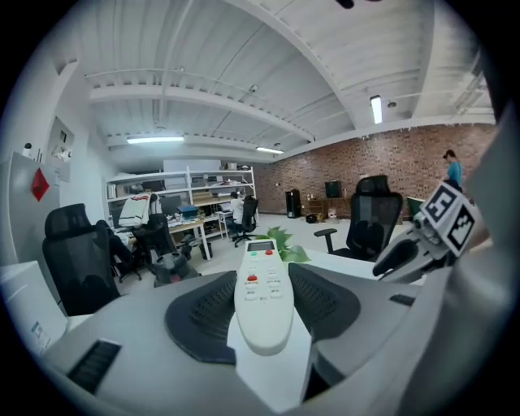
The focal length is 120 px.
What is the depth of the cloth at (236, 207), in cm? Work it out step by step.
Physical span ≈ 52.1 cm
Opposite edges: (236, 199), (236, 223)
Span in pixels = 223 - 199 = 24 px
Distance from the camera = focal length · physical span / span in pixels = 120 · 52.1 / 24 = 260.5 cm
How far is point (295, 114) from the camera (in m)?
2.533
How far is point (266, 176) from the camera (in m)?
5.844
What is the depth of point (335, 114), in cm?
237.3
